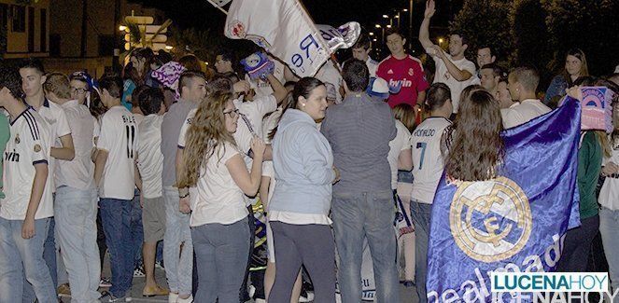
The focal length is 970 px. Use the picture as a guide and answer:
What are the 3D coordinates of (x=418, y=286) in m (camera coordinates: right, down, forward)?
(1.03, 1.28, 9.15)

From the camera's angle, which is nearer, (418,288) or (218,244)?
(218,244)

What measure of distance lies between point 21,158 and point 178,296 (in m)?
2.26

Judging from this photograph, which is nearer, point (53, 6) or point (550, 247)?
point (550, 247)

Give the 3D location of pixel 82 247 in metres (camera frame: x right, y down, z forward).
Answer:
(-2.15, 0.91, 9.16)

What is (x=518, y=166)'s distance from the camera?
7430mm

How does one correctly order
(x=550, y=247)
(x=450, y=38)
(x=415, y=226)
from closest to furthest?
(x=550, y=247), (x=415, y=226), (x=450, y=38)

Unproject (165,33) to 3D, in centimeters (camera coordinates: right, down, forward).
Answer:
(-696, -574, 4684)

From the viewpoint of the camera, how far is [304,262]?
7.77m

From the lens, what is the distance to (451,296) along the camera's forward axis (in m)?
7.63

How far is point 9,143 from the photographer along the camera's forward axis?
8219 millimetres

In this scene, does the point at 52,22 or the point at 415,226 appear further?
the point at 52,22

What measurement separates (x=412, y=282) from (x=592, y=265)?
6.40 feet

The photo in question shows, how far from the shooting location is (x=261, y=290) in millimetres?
9695

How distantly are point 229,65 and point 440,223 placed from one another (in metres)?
4.38

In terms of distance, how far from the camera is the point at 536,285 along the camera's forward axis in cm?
746

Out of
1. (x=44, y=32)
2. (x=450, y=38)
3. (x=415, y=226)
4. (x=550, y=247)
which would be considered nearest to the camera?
(x=550, y=247)

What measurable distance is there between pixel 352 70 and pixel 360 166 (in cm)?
85

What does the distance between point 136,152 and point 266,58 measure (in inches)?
65.2

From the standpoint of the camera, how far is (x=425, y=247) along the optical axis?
896cm

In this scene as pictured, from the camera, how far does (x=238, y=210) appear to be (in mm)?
7707

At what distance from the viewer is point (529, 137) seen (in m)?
7.46

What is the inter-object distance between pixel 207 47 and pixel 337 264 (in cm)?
5189
